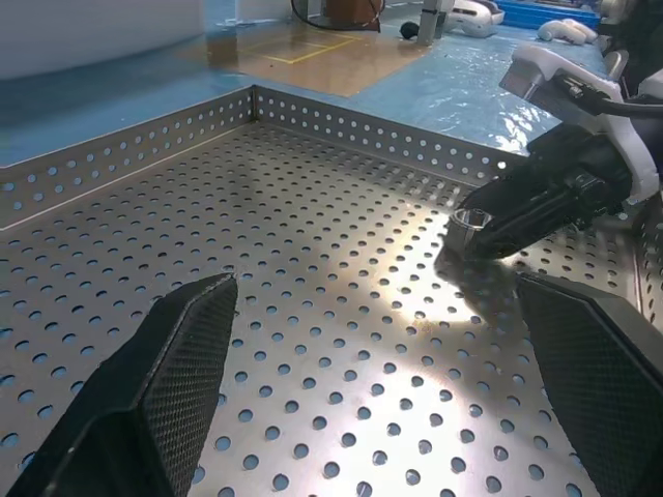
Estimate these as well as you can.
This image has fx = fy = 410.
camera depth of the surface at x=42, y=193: 0.282 m
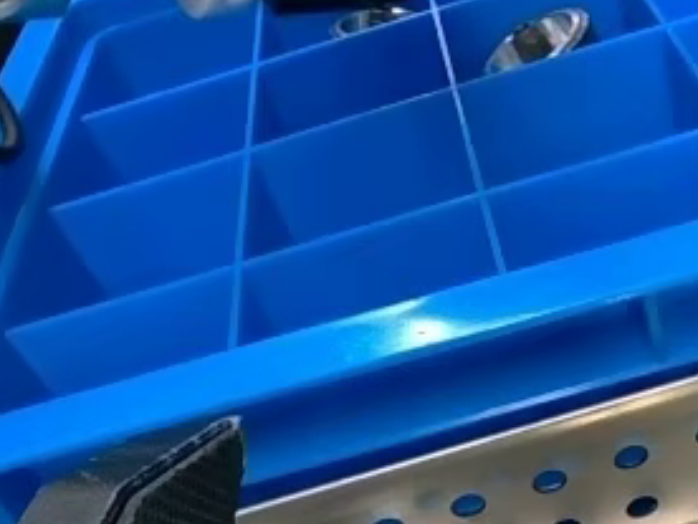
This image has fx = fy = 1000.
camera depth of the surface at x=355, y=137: 0.264 m
